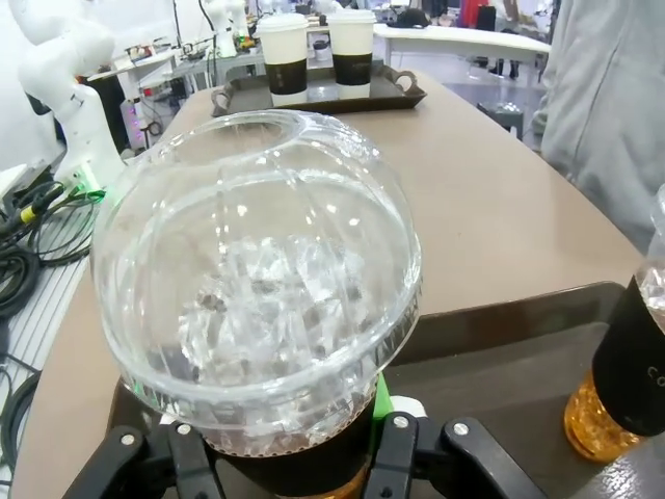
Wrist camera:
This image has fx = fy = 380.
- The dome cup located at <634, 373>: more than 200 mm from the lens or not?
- no
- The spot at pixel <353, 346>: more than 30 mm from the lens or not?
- yes
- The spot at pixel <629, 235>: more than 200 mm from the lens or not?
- yes
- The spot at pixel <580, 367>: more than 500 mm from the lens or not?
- no
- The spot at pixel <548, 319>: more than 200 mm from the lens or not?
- yes
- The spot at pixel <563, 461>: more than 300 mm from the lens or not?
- no
